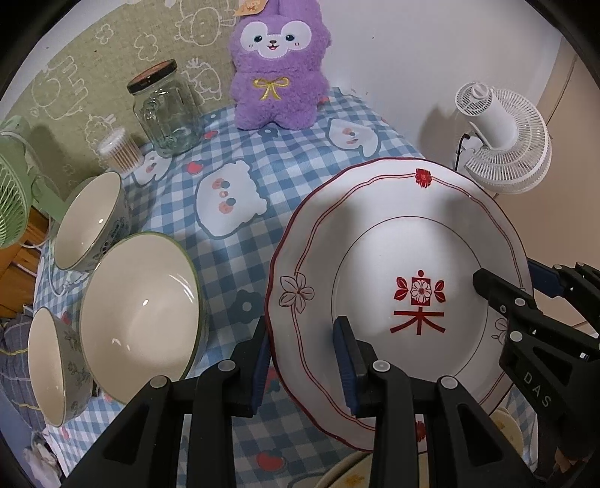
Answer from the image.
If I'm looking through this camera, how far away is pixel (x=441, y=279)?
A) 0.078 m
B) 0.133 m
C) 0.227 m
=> B
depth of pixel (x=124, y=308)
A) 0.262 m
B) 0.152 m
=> B
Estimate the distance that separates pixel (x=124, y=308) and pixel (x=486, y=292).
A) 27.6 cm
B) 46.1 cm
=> A
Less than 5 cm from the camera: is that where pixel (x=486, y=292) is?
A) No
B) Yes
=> A
